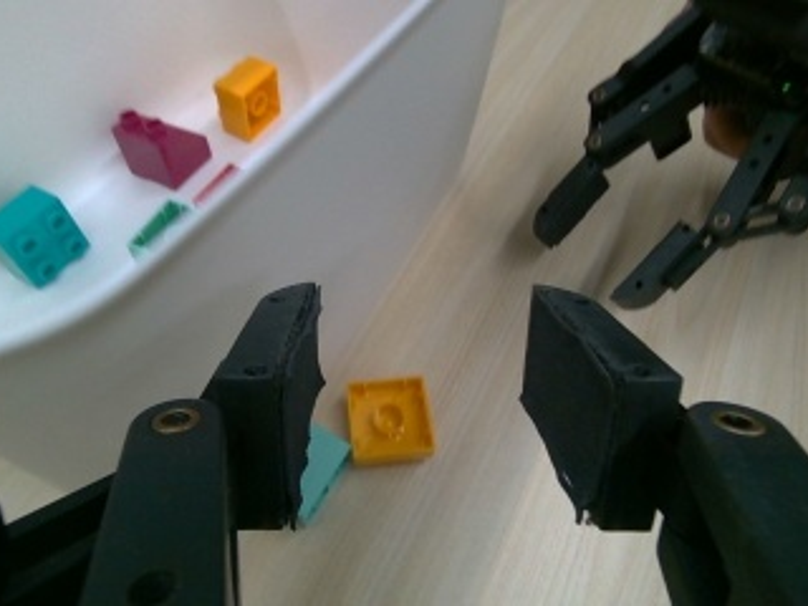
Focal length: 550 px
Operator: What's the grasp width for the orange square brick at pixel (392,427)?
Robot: about 3.2 cm
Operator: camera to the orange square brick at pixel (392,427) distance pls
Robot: about 21.7 cm
